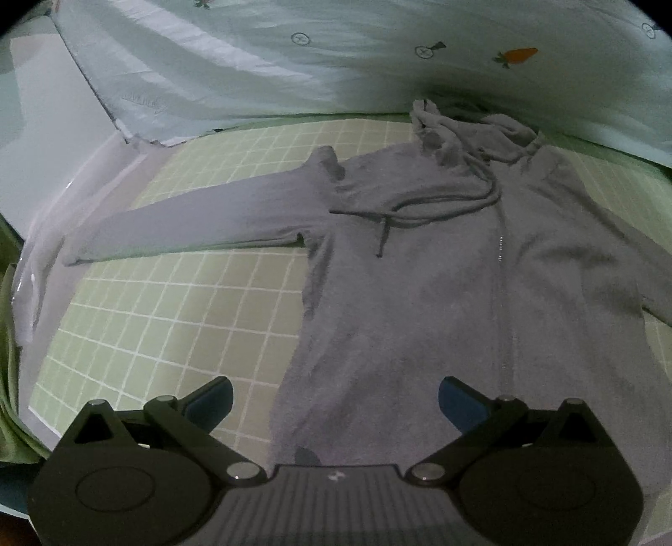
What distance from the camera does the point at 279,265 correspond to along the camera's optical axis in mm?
314

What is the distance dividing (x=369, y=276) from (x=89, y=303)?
38.5 cm

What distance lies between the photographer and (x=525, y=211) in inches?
10.98

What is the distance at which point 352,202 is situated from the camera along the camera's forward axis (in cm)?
33.4

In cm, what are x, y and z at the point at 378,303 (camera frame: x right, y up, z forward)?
(3.4, -0.2, 26.0)

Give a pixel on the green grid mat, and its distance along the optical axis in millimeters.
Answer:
(167, 303), 312 millimeters

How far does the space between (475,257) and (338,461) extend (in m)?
0.208

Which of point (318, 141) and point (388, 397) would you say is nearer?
point (388, 397)

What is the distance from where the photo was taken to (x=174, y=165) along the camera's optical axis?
0.513m

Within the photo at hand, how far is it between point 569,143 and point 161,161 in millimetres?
810

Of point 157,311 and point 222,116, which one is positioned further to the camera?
point 222,116

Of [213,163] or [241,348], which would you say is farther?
[213,163]

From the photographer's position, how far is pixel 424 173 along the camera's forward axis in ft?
1.123

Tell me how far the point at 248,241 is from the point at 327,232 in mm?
94

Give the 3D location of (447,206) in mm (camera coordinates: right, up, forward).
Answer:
(113, 97, 298)

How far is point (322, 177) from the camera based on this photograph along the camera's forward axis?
0.379 metres

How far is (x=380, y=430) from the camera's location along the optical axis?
0.203 metres

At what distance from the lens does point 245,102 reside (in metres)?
0.483

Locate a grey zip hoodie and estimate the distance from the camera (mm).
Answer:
(441, 273), 265 mm
